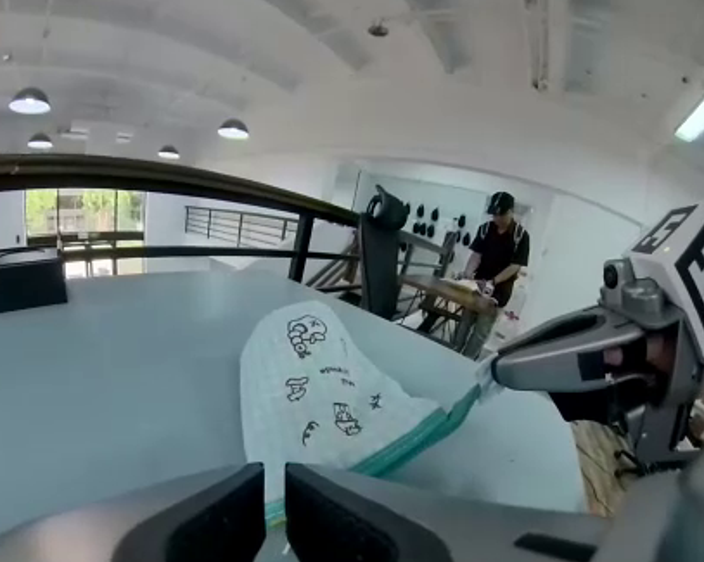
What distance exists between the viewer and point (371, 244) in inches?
45.52

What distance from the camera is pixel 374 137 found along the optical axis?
4.199m

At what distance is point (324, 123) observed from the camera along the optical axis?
4558 mm

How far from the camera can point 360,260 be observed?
3.652 ft

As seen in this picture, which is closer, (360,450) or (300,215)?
(360,450)

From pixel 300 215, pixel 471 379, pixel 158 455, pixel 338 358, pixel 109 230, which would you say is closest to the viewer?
pixel 158 455

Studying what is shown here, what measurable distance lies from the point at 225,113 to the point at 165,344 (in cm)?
626.7

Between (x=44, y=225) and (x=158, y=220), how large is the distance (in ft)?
9.060

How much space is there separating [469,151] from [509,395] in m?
3.987

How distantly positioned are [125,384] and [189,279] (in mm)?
407

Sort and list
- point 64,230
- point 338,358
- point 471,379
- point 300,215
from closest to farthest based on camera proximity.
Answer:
point 338,358 < point 471,379 < point 300,215 < point 64,230

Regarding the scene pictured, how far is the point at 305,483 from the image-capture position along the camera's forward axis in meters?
0.073

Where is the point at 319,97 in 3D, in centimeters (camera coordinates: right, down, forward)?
(-42.1, -337.2, 451.2)

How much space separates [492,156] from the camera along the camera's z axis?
344.9 cm

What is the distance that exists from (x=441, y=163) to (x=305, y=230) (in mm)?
3410

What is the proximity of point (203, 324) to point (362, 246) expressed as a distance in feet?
2.749

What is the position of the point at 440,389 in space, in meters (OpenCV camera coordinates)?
(0.128, 0.144, 0.348)

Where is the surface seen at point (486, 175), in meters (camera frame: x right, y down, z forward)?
(1.899, -1.487, 3.662)

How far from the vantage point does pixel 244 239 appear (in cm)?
526.1

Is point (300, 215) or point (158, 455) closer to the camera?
point (158, 455)

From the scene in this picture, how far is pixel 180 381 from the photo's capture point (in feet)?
0.656

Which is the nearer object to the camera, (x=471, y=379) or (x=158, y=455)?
(x=158, y=455)

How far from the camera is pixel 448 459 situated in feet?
0.701
